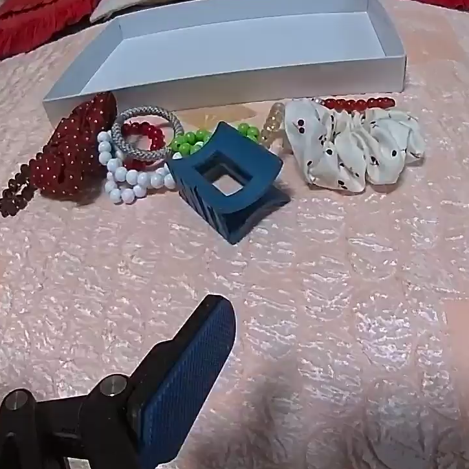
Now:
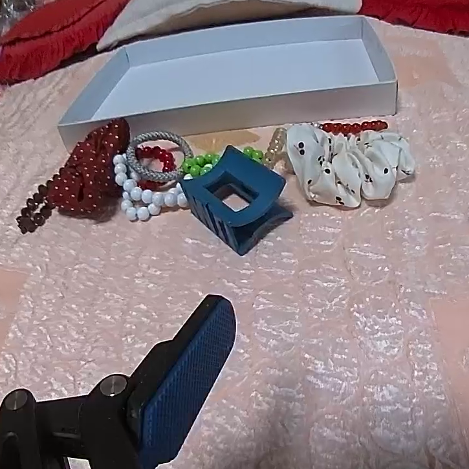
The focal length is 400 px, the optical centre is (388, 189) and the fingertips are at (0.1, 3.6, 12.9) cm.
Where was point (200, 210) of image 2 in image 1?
[188, 194]
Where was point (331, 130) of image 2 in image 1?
[334, 107]
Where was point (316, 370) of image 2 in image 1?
[314, 378]
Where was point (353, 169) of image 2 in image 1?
[358, 151]
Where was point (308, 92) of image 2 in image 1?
[309, 65]
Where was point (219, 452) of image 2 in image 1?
[208, 467]
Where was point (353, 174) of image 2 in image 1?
[357, 156]
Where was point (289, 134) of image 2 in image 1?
[288, 111]
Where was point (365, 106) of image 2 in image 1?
[371, 82]
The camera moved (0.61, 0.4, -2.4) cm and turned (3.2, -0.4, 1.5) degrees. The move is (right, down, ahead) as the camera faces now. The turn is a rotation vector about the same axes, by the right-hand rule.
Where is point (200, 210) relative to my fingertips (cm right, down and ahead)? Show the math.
Same point in image 1: (188, 194)
Lens distortion: too large to triangulate
Depth by eye ≈ 23.7 cm
Right of the camera ≈ -12.1 cm
Down from the camera ≈ 1.4 cm
Offset = (right, down, depth) - fingertips = (-12.1, 1.4, 23.7) - (0.1, 3.6, 12.9) = (-12.2, -2.2, 10.8) cm
Would the fingertips close on that exact spot? no
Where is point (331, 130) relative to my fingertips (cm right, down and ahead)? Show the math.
Same point in image 1: (334, 107)
Lens distortion: small
Without the rotation = (334, 107) rotated by (-3.2, 0.4, -1.5) degrees = (336, 131)
Shift in x = 336 - 331 = 5 px, too small to triangulate
Depth by eye ≈ 31.4 cm
Right of the camera = (x - centre x) * depth / focal length = (331 - 388) * 31.4 / 400 = -4.5 cm
Down from the camera = (y - centre y) * depth / focal length = (130 - 189) * 31.4 / 400 = -4.6 cm
Offset = (right, down, depth) - fingertips = (-4.5, -4.6, 31.4) - (0.1, 3.6, 12.9) = (-4.6, -8.2, 18.5) cm
Would the fingertips close on that exact spot? no
